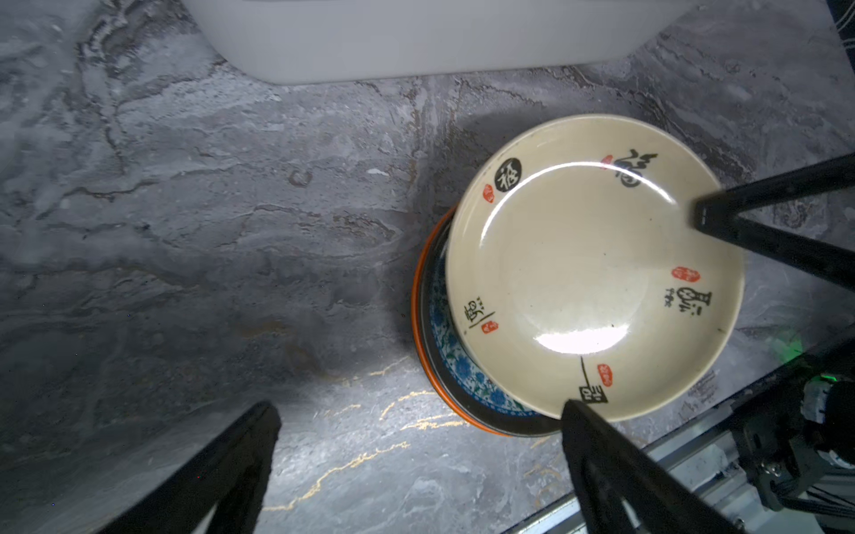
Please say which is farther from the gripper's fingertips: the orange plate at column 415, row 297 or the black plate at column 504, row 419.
black plate

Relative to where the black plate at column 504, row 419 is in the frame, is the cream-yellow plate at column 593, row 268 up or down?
up

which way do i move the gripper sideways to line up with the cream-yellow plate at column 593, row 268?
right

